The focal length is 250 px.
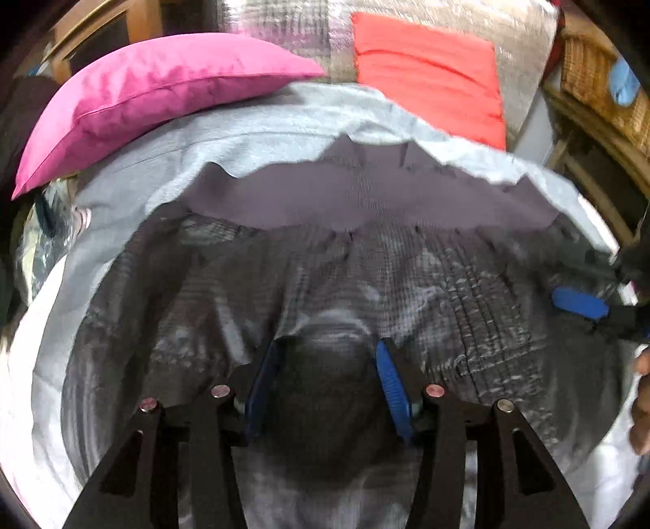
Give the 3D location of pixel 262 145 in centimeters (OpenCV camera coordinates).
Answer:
(-6.5, -14.3, 23.8)

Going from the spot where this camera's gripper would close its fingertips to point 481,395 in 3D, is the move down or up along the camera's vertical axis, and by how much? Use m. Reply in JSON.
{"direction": "down", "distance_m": 0.020}

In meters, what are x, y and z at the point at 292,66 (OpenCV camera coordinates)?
(-0.030, -0.212, 0.182)

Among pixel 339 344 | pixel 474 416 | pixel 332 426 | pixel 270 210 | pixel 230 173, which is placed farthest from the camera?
pixel 230 173

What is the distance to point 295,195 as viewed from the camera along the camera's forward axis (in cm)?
19.1

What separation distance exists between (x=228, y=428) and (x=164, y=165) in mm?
284

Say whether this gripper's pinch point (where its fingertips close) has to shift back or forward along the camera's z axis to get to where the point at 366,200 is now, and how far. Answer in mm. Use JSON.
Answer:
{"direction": "forward", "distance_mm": 62}

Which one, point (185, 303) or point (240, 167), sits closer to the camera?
point (185, 303)

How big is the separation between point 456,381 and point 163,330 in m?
0.150

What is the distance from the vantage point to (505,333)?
0.107 meters

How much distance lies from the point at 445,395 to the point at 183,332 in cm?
12.0

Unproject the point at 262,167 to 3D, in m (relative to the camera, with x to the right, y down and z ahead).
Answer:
(-0.056, -0.103, 0.213)

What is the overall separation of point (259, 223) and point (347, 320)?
0.102 metres

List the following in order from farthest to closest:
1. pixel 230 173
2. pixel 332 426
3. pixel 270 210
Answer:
pixel 230 173 → pixel 270 210 → pixel 332 426

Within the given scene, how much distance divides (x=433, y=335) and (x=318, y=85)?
13.48 inches

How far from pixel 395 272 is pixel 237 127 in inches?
9.28

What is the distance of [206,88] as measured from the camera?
0.171 m

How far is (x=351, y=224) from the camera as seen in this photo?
18.0 centimetres

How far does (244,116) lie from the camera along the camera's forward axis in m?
0.235

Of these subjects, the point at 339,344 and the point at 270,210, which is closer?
the point at 339,344

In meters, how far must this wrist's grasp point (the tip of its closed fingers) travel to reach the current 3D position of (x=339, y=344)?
0.016

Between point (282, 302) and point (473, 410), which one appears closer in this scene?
point (473, 410)

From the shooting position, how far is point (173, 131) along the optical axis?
8.65 inches

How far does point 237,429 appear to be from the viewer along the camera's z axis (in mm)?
61

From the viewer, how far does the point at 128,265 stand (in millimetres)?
121

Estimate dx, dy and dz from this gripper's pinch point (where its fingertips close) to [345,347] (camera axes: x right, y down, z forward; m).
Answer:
(0.011, -0.002, -0.014)

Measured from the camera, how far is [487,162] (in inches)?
12.34
